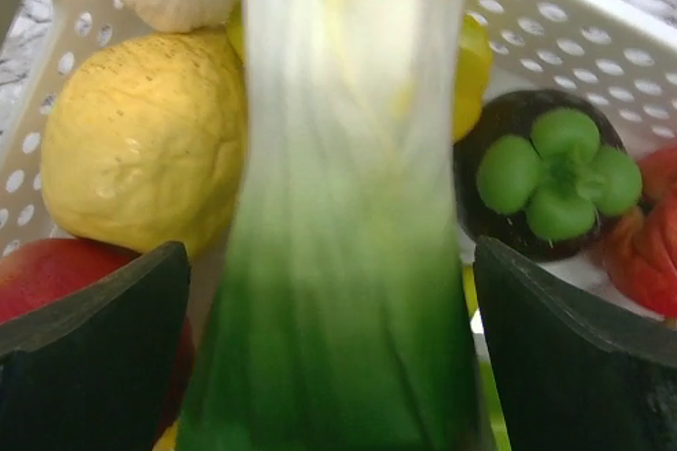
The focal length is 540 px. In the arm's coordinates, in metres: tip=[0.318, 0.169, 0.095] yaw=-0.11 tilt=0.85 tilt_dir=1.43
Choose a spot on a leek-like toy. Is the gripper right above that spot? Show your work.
Leek-like toy: at (335, 392)
Going straight down, the gripper lands at: (329, 253)
Error right in the picture ≈ 0.002 m
Error up in the picture ≈ -0.024 m
Picture right, in the arm's axes = (cos(yaw), sin(yaw)) = (cos(-0.11), sin(-0.11)) = (0.994, -0.110)
Picture up, in the arm's axes = (-sin(yaw), cos(yaw)) = (0.110, 0.994)
Move = error right · picture right + error up · picture up = 0.002 · (0.994, -0.110) + (-0.024) · (0.110, 0.994) = (-0.001, -0.024) m
New position = tip + move = (0.318, 0.169) + (-0.001, -0.024) = (0.317, 0.145) m
Length of the move = √((-0.001)² + (-0.024)²) = 0.024 m
Lined up (within 0.02 m)? 0.024 ≥ 0.02, so no
